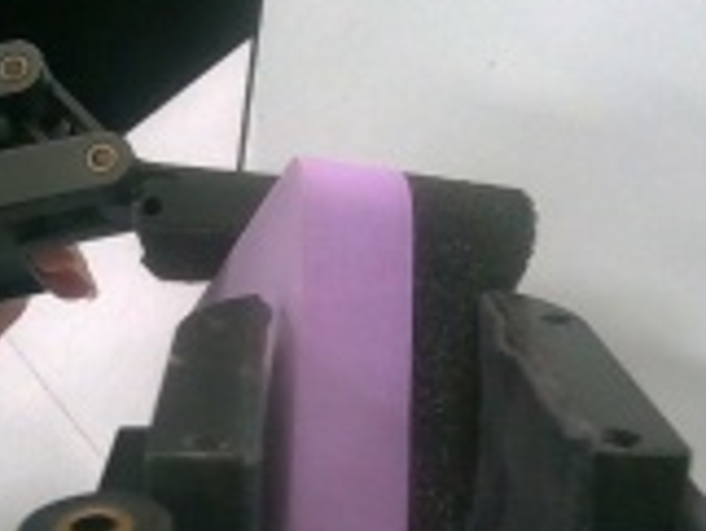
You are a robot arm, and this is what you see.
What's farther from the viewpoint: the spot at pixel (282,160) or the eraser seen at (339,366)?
spot at pixel (282,160)
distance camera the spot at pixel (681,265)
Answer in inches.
7.7
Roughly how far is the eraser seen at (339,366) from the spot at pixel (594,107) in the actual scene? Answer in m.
0.135
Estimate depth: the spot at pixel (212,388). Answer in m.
0.083
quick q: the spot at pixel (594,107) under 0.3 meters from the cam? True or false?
True.
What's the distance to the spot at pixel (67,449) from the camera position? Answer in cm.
34.5
